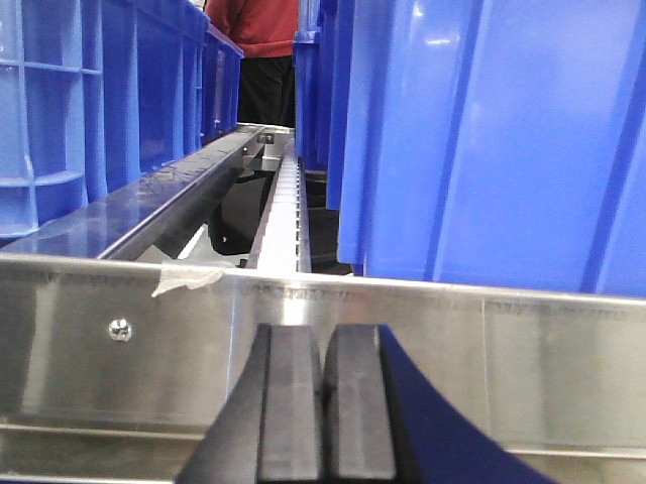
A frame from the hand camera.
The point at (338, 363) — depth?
The point at (338, 363) sits about 3.7 inches away.
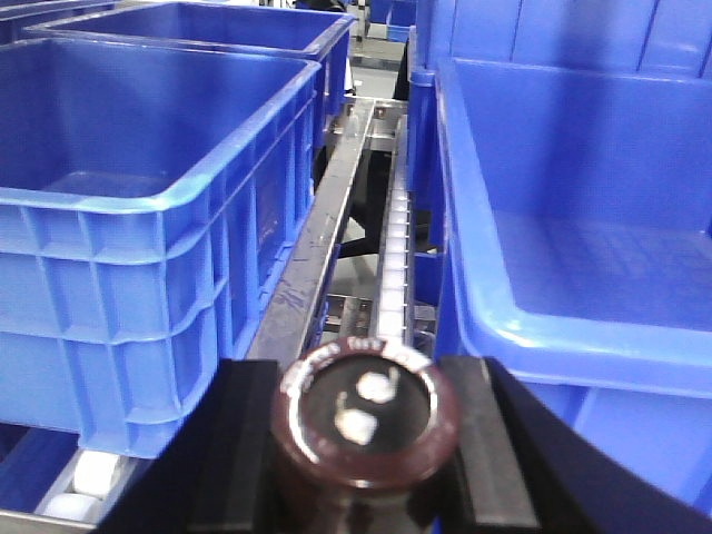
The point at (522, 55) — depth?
The point at (522, 55) sits about 22.8 inches away.
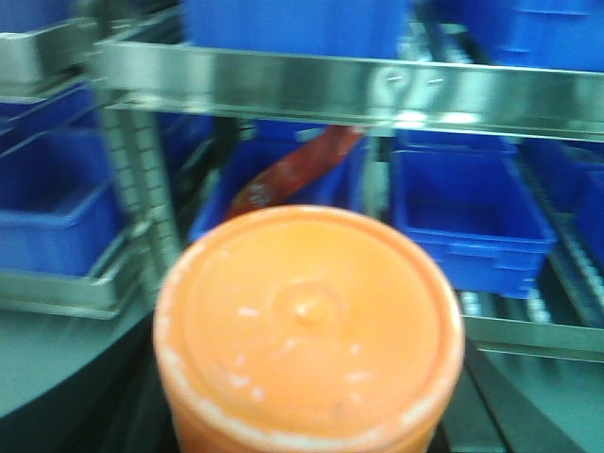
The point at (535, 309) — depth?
The point at (535, 309) sits about 45.6 inches away.
